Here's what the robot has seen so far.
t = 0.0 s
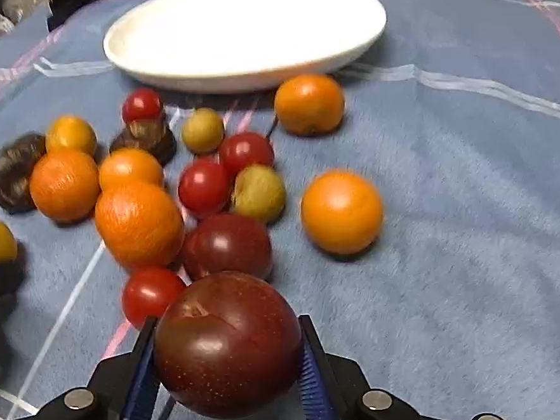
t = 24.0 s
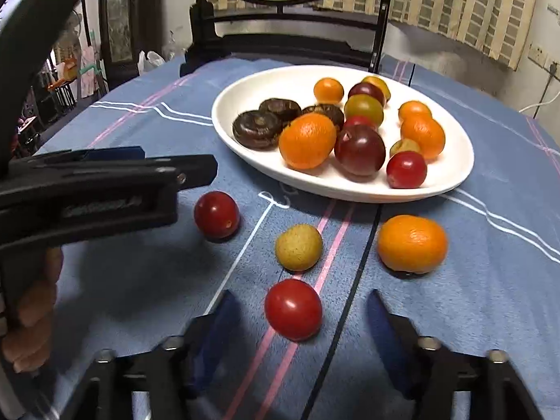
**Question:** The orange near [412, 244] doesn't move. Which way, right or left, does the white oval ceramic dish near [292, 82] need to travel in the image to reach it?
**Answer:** Right.

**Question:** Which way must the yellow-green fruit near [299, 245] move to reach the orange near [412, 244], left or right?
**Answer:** Right.

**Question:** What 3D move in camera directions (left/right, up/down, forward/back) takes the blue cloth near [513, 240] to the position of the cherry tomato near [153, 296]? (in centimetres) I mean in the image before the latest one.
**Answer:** Left 17.5 centimeters, down 2.1 centimeters, back 0.8 centimeters.

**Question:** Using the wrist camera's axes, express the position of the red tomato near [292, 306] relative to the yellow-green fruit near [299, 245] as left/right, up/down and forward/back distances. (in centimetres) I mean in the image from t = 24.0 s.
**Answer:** Left 0.3 centimeters, down 2.6 centimeters, back 2.6 centimeters.

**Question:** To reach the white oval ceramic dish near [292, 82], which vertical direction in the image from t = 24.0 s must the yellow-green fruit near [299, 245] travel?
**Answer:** Up.

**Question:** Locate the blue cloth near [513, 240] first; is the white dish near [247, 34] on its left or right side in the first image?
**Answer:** Left.

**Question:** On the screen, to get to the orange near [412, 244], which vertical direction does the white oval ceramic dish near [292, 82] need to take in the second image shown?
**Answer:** Down.

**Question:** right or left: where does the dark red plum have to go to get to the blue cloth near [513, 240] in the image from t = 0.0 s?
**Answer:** Right.

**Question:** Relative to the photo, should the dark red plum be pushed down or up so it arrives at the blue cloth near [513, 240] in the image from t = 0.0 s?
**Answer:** Up.

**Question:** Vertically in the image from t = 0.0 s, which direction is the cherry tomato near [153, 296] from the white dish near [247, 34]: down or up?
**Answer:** Down.

